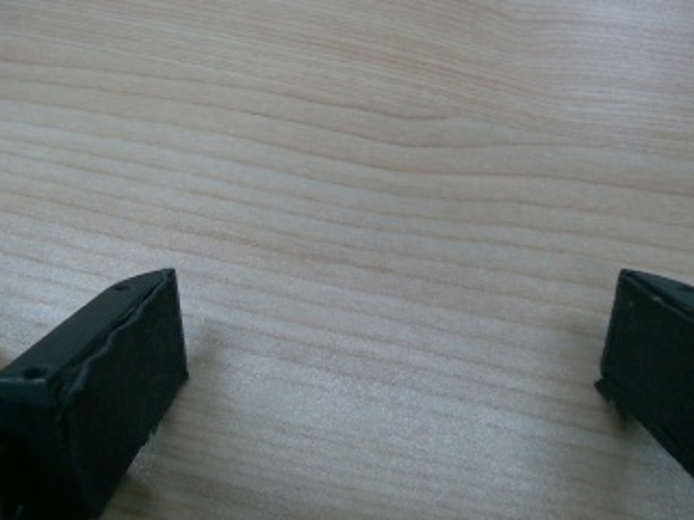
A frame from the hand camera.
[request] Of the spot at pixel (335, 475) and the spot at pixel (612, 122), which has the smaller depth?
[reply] spot at pixel (335, 475)
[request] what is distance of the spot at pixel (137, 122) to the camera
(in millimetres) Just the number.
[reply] 129
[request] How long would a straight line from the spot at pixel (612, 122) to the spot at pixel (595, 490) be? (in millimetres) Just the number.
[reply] 94
